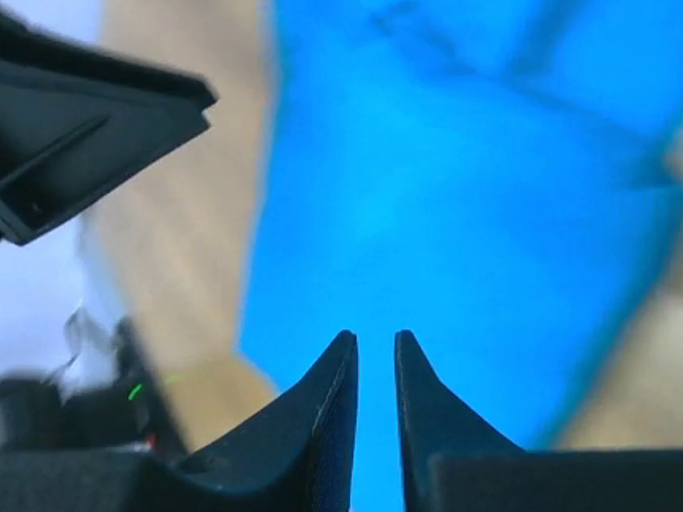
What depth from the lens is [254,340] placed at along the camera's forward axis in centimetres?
36.0

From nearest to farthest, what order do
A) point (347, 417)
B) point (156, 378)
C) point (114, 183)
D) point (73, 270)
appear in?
1. point (347, 417)
2. point (114, 183)
3. point (156, 378)
4. point (73, 270)

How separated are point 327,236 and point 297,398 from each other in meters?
0.18

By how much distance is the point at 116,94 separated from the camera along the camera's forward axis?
0.24 meters

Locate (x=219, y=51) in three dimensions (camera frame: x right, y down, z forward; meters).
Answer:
(-0.071, -0.121, 0.377)

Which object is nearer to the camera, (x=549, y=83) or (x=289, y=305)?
(x=549, y=83)

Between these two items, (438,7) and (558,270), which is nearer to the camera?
(558,270)

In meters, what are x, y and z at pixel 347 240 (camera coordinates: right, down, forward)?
(0.003, -0.007, 0.271)

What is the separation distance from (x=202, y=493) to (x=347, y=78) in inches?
9.06

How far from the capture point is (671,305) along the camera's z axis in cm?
15.9

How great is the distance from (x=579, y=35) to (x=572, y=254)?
0.203ft

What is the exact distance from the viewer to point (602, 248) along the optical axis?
0.17 metres

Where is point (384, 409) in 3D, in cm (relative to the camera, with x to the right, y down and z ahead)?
(1.8, 6.4, 26.1)

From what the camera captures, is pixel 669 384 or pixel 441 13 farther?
pixel 441 13

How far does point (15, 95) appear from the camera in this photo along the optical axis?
0.757 feet

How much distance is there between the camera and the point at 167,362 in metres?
0.53

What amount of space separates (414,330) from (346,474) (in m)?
0.13

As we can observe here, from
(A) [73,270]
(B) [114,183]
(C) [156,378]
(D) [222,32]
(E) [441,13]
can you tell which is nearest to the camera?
(E) [441,13]

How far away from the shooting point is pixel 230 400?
16.67 inches

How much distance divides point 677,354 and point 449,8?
134mm

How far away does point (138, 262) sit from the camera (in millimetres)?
570

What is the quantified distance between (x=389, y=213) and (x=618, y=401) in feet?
0.36

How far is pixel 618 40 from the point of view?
161mm
